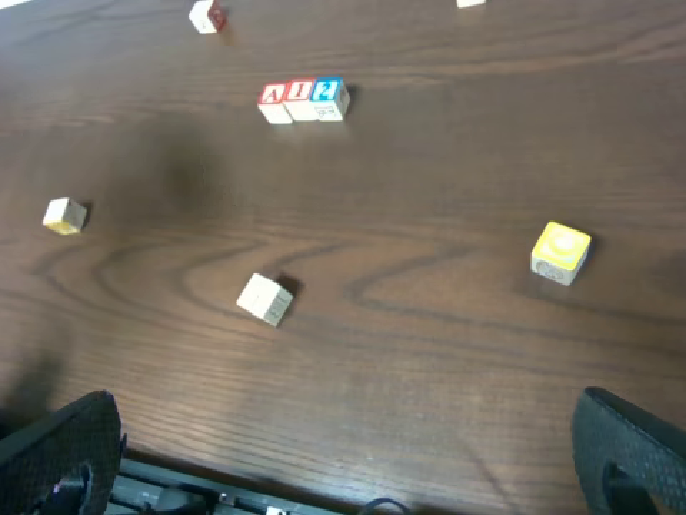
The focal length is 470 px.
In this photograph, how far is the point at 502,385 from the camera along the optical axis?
1.069ft

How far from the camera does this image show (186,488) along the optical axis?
1.165ft

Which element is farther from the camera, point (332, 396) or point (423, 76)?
point (423, 76)

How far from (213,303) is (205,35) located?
410 millimetres

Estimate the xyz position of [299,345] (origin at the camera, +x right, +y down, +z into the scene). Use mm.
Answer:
(-36, 74, 390)

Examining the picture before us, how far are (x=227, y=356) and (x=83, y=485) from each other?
33.3 centimetres

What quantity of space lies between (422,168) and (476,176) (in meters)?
0.05

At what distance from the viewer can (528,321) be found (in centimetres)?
33.8

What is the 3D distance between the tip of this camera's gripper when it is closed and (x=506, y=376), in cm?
26.4

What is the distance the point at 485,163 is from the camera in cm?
40.5

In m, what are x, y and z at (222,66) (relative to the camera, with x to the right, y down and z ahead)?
(-0.155, -0.246, 0.593)

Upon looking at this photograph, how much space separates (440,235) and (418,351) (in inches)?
3.93

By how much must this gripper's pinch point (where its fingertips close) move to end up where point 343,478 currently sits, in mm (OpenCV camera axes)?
(2, 125, 239)

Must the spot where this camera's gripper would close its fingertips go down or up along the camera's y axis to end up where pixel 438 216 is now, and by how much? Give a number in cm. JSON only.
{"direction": "up", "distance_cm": 6.9}

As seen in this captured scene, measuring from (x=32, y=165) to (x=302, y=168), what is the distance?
435 millimetres

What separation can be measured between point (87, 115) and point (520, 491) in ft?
2.27

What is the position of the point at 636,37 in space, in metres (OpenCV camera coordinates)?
(0.260, -0.194, 0.408)

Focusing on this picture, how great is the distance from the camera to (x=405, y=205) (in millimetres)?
415

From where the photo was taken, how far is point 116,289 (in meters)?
0.49

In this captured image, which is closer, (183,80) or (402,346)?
(402,346)

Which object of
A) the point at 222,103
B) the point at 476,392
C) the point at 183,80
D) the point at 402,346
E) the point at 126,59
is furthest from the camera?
the point at 126,59

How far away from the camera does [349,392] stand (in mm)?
360

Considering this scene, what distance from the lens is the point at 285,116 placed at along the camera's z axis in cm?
49.7

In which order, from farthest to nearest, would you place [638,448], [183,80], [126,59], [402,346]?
[126,59]
[183,80]
[402,346]
[638,448]

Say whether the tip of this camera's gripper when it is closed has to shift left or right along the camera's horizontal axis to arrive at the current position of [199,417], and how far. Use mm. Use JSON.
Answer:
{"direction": "left", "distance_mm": 121}

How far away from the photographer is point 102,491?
89mm

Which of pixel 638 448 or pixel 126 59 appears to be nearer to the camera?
pixel 638 448
